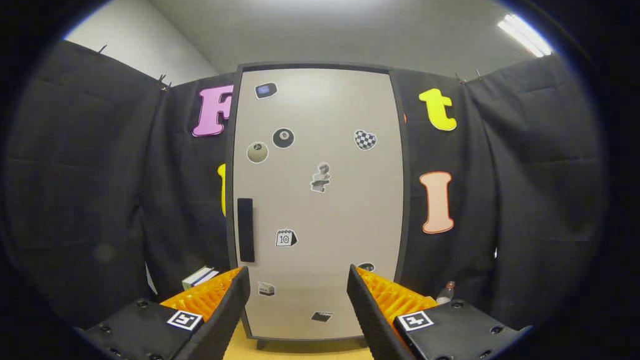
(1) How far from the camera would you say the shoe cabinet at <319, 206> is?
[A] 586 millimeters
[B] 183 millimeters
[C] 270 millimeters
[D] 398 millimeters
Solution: [D]
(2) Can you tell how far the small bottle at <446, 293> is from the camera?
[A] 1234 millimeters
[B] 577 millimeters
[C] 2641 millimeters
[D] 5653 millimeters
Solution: [B]
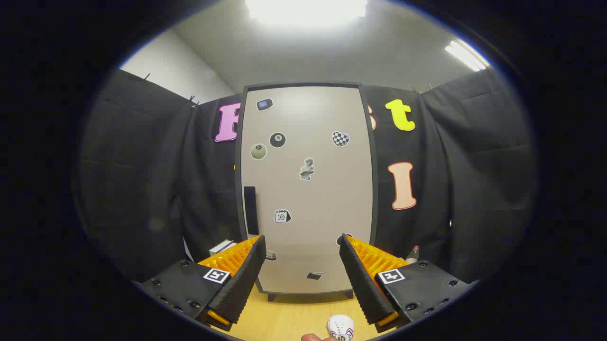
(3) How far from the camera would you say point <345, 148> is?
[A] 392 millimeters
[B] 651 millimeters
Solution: [A]
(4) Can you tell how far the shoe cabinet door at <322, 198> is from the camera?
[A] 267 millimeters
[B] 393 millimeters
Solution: [B]
